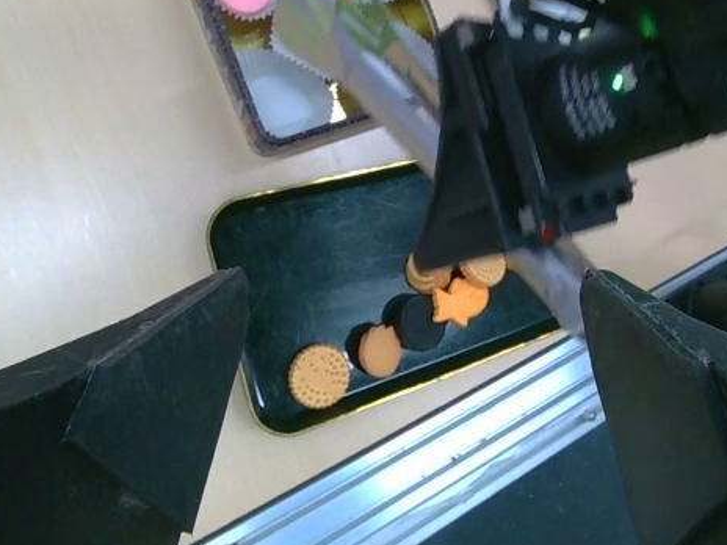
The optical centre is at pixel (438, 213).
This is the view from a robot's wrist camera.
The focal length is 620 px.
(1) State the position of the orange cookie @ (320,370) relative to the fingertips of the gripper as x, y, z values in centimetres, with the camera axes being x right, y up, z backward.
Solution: (-8.5, -10.4, -32.1)
